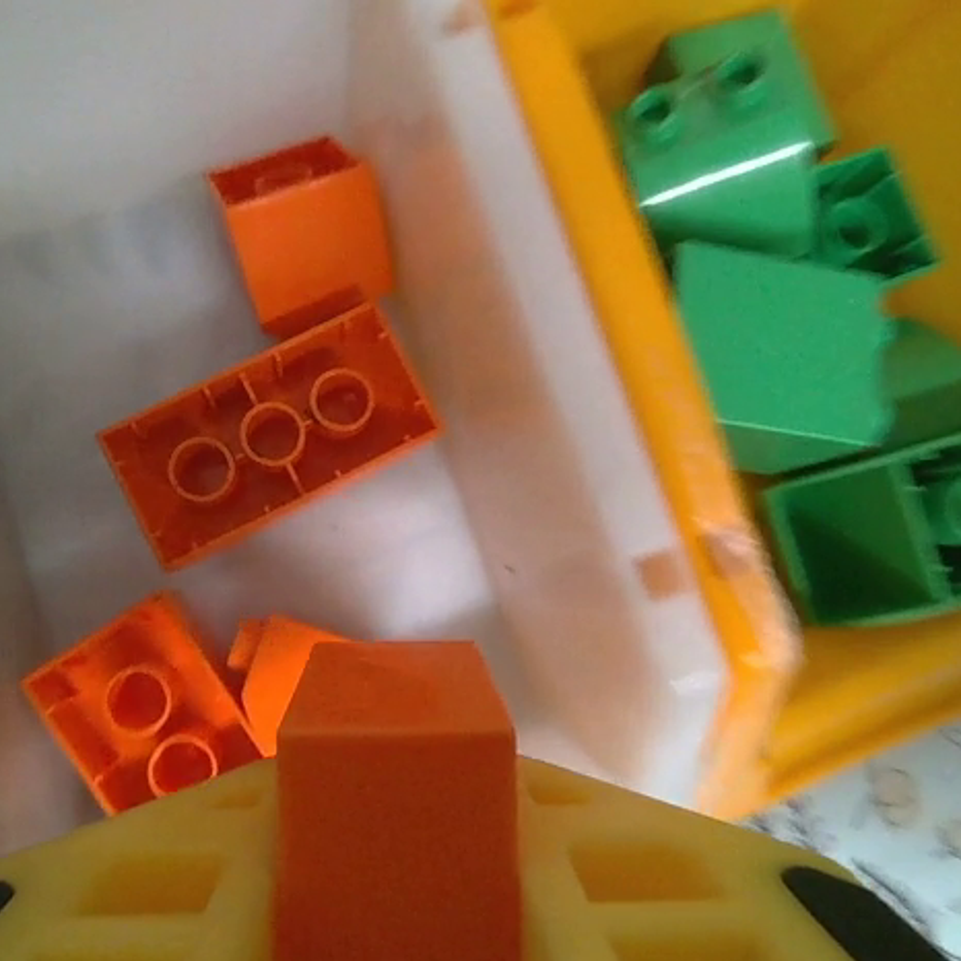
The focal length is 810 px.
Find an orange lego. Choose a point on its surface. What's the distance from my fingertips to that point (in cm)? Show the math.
Where the fingertips would meet: pixel (397, 790), depth ~ 9.4 cm
Orange lego: pixel (392, 792), depth ~ 6.1 cm
Ahead = object depth - fingertip depth = 6.1 - 9.4 = -3.3 cm
Right of the fingertips ~ -0.1 cm
Down from the fingertips ~ -1.2 cm
Distance = sqrt(ahead**2 + right**2 + down**2) = sqrt((-3.3)**2 + (-0.1)**2 + (-1.2)**2) = 3.5 cm
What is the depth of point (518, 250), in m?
0.12
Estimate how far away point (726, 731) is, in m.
0.12
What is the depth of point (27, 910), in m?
0.06
